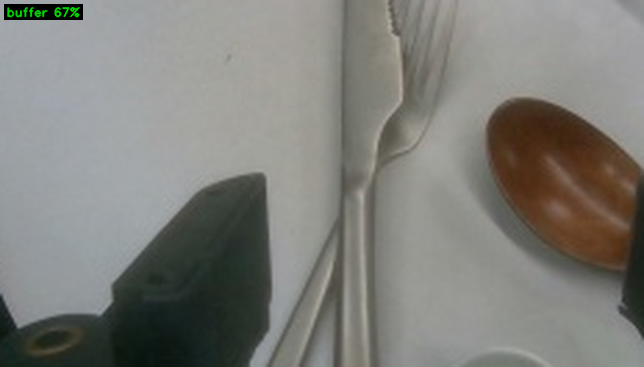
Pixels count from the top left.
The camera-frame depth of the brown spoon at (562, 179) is 6.9 inches.
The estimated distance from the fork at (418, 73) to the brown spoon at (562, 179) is 2.6 inches.
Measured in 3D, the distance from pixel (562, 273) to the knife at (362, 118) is 3.2 inches.
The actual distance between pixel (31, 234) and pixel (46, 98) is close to 2.1 inches.
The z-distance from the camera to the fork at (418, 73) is 8.4 inches.
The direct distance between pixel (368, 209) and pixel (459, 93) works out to 2.4 inches.
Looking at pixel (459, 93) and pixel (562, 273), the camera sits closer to pixel (562, 273).
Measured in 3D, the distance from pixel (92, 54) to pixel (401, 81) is 4.7 inches.
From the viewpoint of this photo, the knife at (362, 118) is 7.7 inches away.
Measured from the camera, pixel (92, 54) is 9.4 inches away.
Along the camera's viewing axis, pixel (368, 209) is 7.3 inches out.
